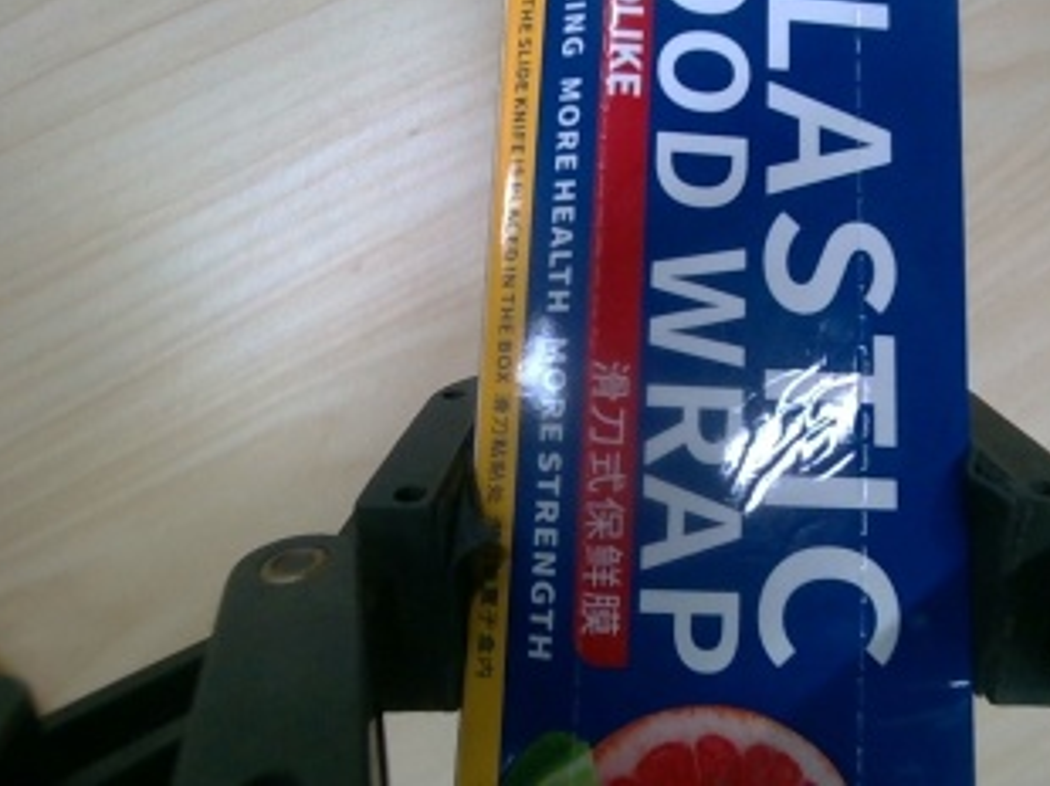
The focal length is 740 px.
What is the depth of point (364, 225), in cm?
18.3
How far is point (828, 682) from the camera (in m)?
0.078
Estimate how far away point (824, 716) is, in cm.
7.8
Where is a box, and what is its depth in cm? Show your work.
Position in the image: (719, 628)
Edge pixels: (482, 379), (963, 379)
Size in pixels = 963 - 482 = 481 px
Real size: about 5.6 cm
Distance = focal length * real size / size in pixels = 740 * 5.6 / 481 = 8.6 cm
